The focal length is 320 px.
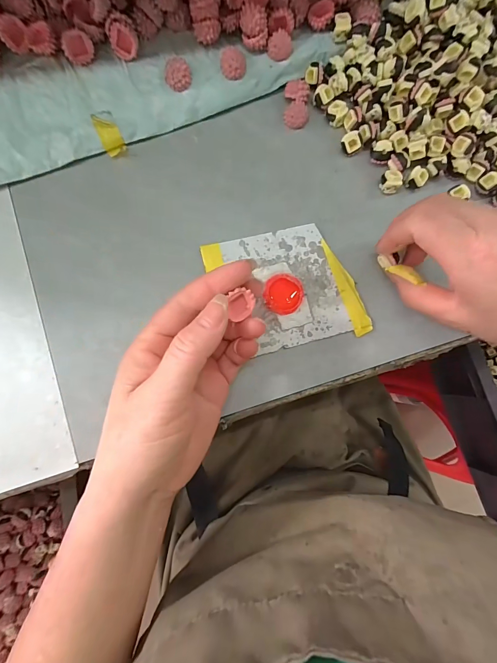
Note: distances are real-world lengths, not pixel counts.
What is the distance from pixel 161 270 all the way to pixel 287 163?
13.5 cm

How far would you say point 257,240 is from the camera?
0.24 m

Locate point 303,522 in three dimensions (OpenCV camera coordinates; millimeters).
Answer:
(43, 150, 250)

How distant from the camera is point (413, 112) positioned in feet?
0.80

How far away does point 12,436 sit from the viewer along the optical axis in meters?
0.21

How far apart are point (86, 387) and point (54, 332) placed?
4.6 cm

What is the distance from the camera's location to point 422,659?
0.14 m

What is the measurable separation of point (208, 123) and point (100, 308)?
0.17 metres

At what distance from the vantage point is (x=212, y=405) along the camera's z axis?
20.6 centimetres

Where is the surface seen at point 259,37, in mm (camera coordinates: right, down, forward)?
(8, -219, 237)

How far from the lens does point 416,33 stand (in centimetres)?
24.7

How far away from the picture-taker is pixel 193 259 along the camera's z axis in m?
0.24

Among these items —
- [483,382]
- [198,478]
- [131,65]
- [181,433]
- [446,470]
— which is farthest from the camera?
[446,470]

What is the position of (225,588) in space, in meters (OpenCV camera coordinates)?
(-0.014, 0.161, 0.199)

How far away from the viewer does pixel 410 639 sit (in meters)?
0.15

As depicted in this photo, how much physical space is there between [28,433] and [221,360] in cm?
14.0

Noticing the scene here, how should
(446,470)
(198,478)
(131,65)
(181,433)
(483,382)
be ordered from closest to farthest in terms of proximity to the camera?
(181,433)
(131,65)
(198,478)
(483,382)
(446,470)

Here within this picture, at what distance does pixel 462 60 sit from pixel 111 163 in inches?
10.81

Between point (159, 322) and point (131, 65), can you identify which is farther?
point (131, 65)

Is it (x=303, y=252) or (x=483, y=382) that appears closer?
(x=303, y=252)

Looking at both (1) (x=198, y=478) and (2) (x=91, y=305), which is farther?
(1) (x=198, y=478)

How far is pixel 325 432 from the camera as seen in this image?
1.163ft

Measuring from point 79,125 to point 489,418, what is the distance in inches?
24.19
